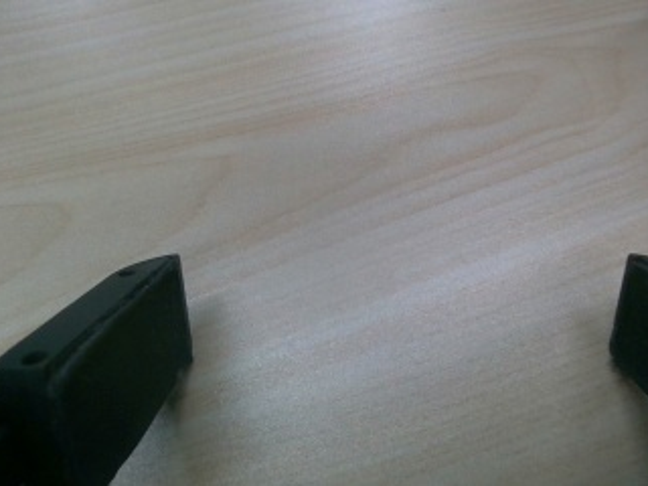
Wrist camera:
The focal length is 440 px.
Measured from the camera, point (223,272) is 110 mm away.
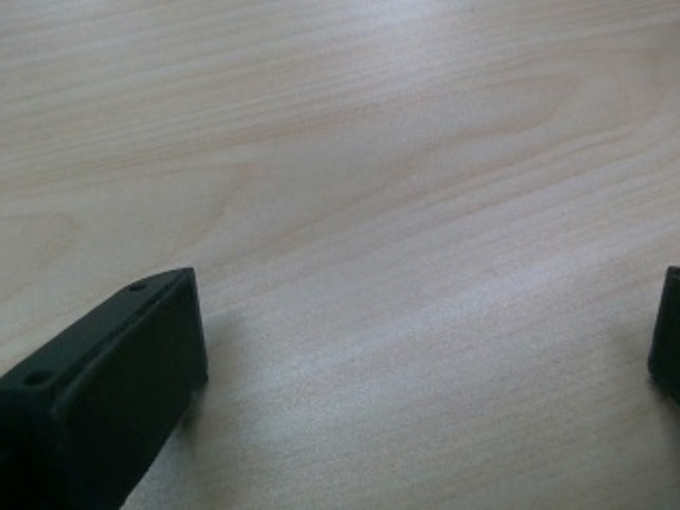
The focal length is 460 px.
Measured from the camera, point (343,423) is 94 mm away.
